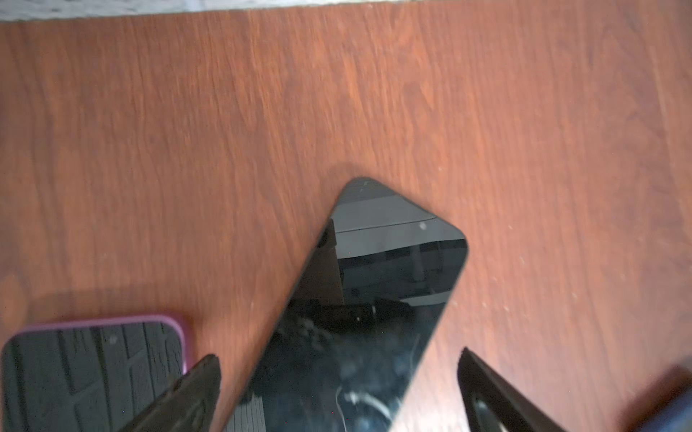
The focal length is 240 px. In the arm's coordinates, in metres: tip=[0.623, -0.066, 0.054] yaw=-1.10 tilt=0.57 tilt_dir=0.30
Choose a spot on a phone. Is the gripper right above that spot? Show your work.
Phone: pixel (374, 292)
Going straight down, the gripper lands at: (334, 331)
Offset right in the image ≈ 0.022 m
Offset up in the image ≈ 0.018 m
Image right, in the arm's axes = (cos(yaw), sin(yaw)) = (cos(-1.10), sin(-1.10)) = (0.454, -0.891)
Image up, in the arm's axes = (-sin(yaw), cos(yaw)) = (0.891, 0.454)
Move = offset right · image right + offset up · image up = 0.022 · (0.454, -0.891) + 0.018 · (0.891, 0.454) = (0.026, -0.011) m
Target = tip + move = (0.623, -0.066) + (0.026, -0.011) = (0.649, -0.077) m
Distance to move = √(0.026² + (-0.011)²) = 0.028 m
Lined up (within 0.02 m)? 0.028 ≥ 0.02, so no
